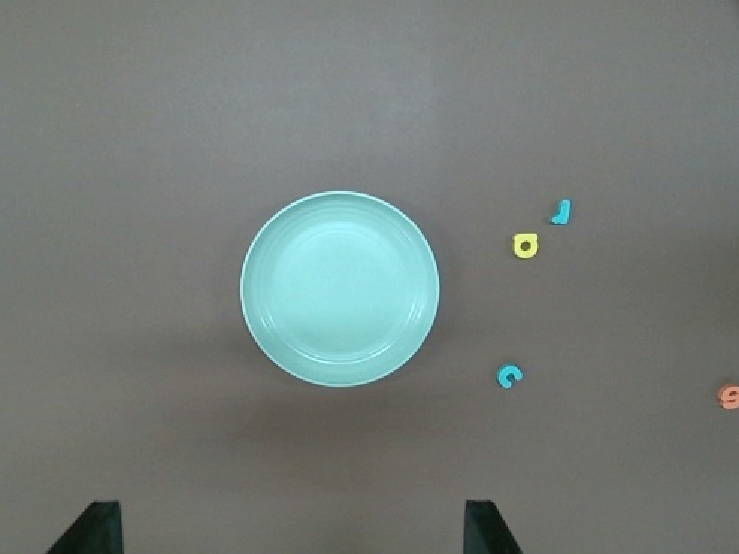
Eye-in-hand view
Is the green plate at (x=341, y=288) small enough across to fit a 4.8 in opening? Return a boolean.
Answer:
False
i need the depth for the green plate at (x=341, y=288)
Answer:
23.5 in
